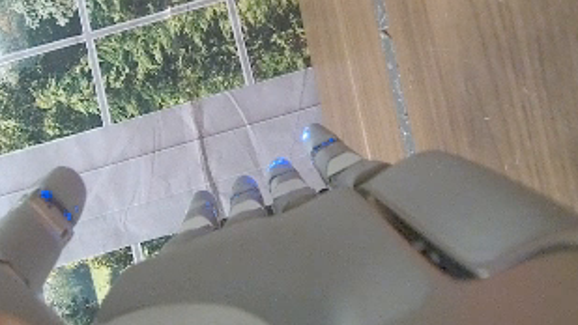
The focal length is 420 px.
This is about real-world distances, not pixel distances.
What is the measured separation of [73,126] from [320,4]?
0.34m

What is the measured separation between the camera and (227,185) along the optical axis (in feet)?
1.80

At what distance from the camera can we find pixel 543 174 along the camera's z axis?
0.19 metres

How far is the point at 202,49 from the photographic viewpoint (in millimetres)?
537

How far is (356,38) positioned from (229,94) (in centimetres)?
22.7

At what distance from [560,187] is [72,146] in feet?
1.69

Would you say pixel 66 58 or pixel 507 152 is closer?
pixel 507 152

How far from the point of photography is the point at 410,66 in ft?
0.91

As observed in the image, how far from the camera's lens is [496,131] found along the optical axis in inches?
8.19

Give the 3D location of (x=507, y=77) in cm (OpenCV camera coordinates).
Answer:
(9.0, -3.4, 19.1)

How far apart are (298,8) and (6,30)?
395 mm

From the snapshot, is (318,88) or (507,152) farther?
(318,88)

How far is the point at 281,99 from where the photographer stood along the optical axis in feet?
1.82

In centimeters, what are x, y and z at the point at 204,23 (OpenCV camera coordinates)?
(-11.4, -17.2, 53.6)

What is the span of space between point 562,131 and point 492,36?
0.153 ft

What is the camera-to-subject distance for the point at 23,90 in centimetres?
50.4

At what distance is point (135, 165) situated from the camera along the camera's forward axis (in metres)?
0.53

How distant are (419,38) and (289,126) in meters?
0.31

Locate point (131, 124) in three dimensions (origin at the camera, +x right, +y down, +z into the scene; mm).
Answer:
(-209, -47, 526)

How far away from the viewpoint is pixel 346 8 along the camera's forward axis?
0.37 m
